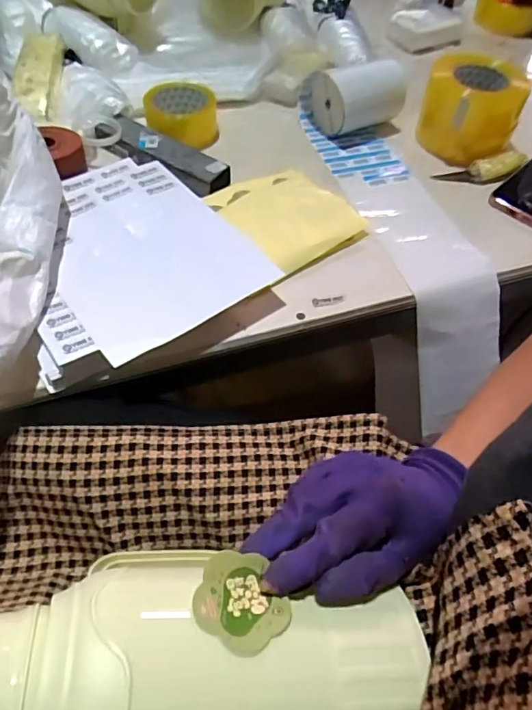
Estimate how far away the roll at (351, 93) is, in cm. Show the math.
Opposite edges: (309, 108), (406, 84)
Actual size ≈ 15.1 cm
Size in pixels = sqrt((406 - 309)^2 + (108 - 84)^2) = 100 px
Focal length ≈ 500 px
Distance from the camera = focal length * actual size / size in pixels = 500 * 15.1 / 100 = 75.5 cm
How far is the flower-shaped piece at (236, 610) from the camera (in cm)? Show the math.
Opposite edges: (241, 553), (242, 657)
Actual size ≈ 5.8 cm
Size in pixels = sqrt((242 - 241)^2 + (657 - 553)^2) = 104 px
Distance from the camera = focal length * actual size / size in pixels = 500 * 5.8 / 104 = 27.9 cm
